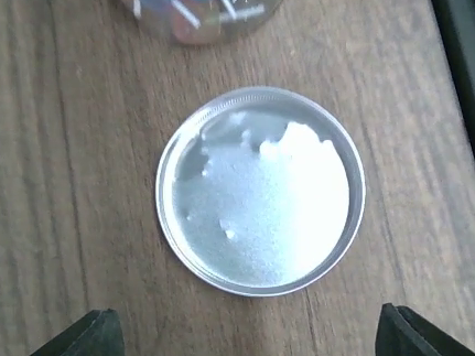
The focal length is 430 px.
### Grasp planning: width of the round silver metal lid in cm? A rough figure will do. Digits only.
9

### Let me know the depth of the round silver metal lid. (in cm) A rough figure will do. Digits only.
19

